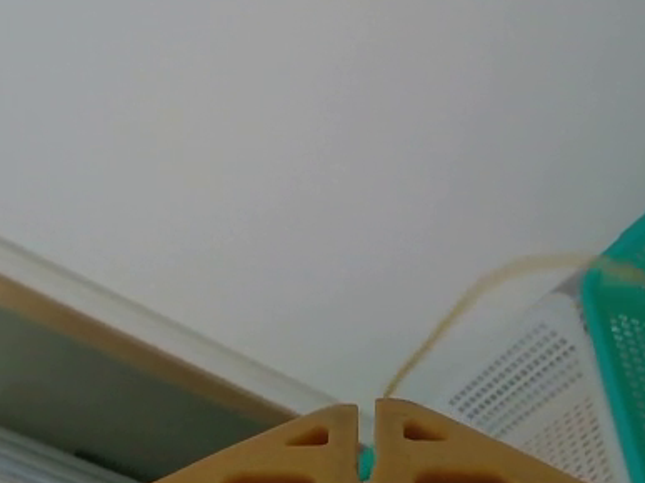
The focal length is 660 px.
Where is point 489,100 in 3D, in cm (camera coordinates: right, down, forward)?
(16.8, -14.1, 64.2)

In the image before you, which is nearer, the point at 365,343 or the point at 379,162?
the point at 379,162

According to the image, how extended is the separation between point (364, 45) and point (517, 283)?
358 mm

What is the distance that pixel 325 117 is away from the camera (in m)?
0.680

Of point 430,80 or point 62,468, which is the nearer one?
point 430,80

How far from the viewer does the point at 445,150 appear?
68.7cm

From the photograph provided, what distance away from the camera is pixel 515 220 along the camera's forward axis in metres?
0.734

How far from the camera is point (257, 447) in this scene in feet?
0.261

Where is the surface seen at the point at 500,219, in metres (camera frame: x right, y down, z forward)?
(0.204, -0.026, 0.737)

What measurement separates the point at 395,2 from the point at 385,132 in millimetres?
140

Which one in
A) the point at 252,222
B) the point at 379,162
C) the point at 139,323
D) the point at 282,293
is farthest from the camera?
the point at 139,323

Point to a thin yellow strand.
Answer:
[505, 277]

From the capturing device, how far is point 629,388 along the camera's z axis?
537 millimetres

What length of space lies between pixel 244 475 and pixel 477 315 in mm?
798

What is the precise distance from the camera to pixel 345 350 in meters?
0.916

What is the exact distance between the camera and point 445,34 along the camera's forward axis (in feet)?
1.982

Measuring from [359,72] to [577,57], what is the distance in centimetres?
21.1

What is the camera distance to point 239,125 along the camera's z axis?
700 mm
